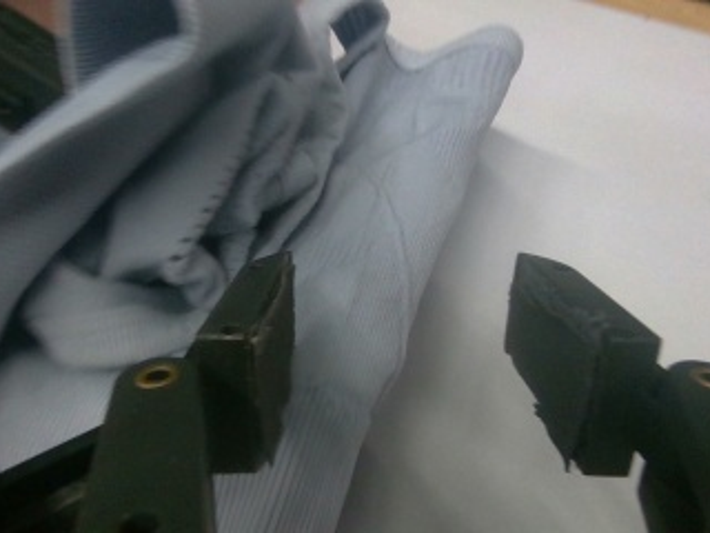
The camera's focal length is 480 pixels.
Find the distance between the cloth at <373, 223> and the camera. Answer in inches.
6.9 in

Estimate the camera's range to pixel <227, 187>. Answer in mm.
145 mm

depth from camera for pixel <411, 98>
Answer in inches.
8.3 in

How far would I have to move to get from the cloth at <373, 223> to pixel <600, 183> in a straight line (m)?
0.117 m

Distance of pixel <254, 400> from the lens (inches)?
3.0 in

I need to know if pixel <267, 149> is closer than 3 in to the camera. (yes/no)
No

